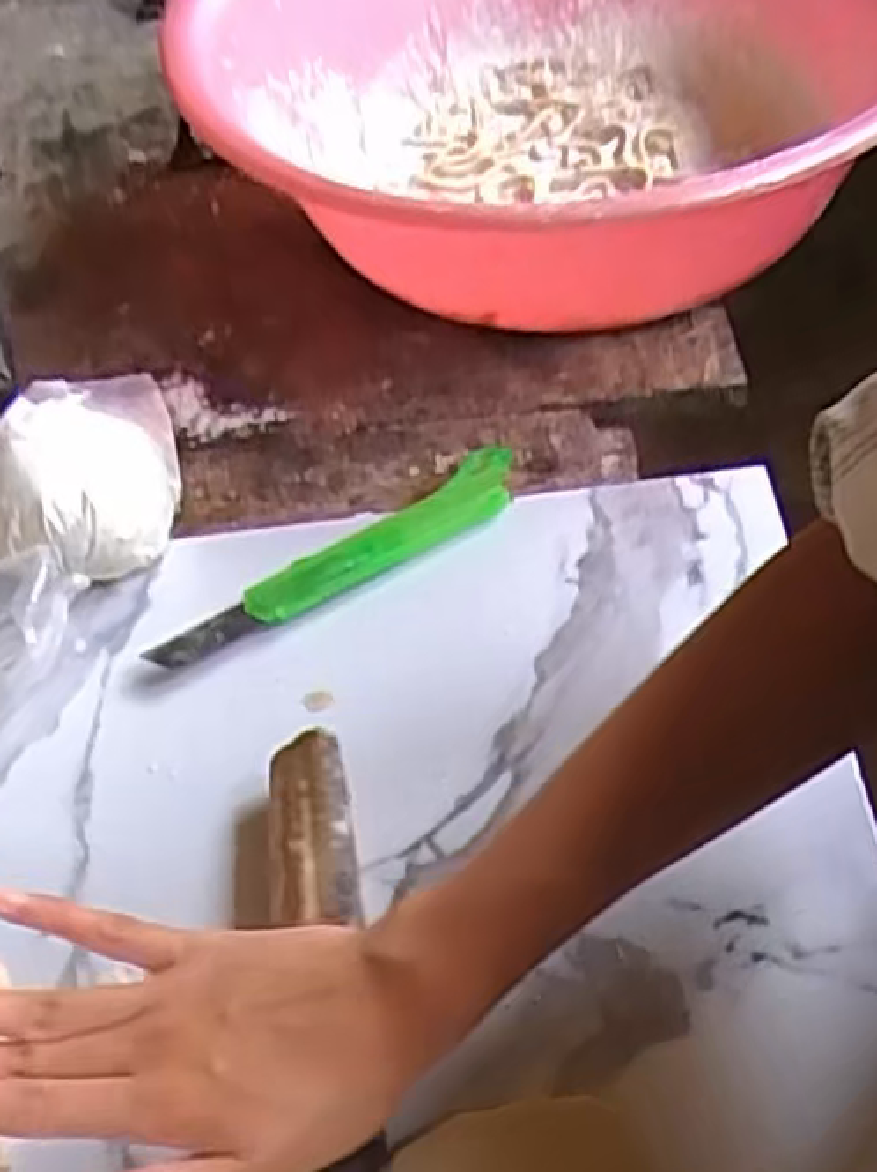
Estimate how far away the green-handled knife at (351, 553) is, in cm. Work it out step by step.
Edges: (163, 674), (513, 464)
Actual size across the view ≈ 18.6 cm
Size in pixels = √((513 - 163)² + (674 - 464)²) = 408 px
Focal length ≈ 1130 px
Distance = focal length × actual size / size in pixels = 1130 × 18.6 / 408 = 51.5 cm
